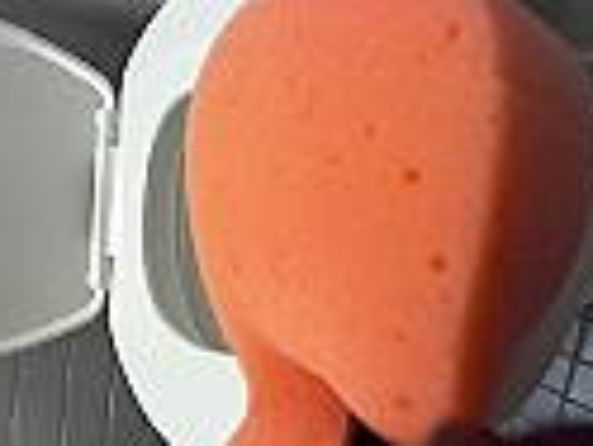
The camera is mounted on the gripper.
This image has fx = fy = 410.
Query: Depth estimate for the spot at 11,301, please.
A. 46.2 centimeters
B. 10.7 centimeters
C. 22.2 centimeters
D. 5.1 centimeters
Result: A
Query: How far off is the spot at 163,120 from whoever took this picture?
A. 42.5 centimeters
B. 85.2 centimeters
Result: A
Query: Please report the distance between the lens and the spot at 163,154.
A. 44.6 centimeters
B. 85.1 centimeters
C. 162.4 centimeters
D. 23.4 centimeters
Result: A
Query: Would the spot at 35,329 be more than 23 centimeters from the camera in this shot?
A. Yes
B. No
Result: A
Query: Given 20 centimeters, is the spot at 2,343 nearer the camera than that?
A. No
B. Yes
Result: A
